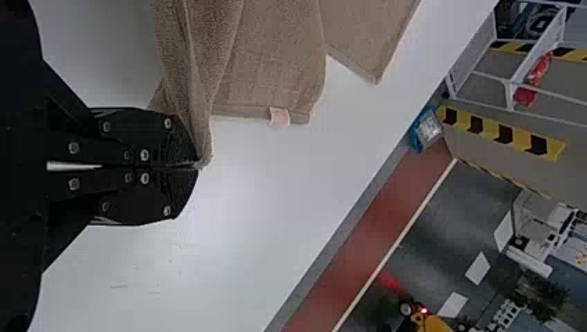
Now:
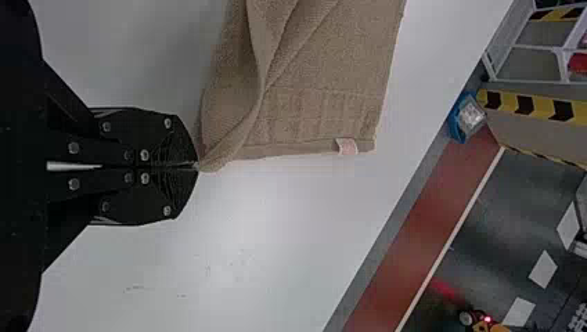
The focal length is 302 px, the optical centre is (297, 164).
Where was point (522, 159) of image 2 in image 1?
[470, 171]
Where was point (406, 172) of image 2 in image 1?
[351, 196]
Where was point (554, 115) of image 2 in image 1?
[498, 137]
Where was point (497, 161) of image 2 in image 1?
[449, 170]
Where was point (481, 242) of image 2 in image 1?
[427, 242]
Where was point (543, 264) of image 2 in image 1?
[478, 264]
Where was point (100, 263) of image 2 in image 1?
[92, 267]
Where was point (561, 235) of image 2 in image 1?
[496, 239]
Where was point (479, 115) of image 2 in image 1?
[436, 129]
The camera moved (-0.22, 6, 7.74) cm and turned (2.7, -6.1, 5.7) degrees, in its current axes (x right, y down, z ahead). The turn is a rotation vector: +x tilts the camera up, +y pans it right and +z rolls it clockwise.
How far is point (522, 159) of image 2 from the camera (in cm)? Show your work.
In image 1: (470, 171)
Lens distortion: small
Without the rotation = (470, 171) rotated by (-2.7, 6.1, -5.7) degrees = (516, 166)
Shift in y = 166 - 159 = 7 px, too small to triangulate
Depth ≈ 311.8 cm
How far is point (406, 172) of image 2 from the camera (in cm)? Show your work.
In image 1: (351, 196)
Lens distortion: small
Without the rotation = (351, 196) rotated by (-2.7, 6.1, -5.7) degrees = (389, 204)
Shift in y = 204 - 172 = 32 px
Pixels from centre = 204 - 164 = 40 px
Depth = (focal length · move down - pixels from centre · move ahead) / shift = (302 · 6 - 40 · 7.74) / 32 = (1812 - 309.6) / 32 = 1502.4 / 32 = 47.0 cm
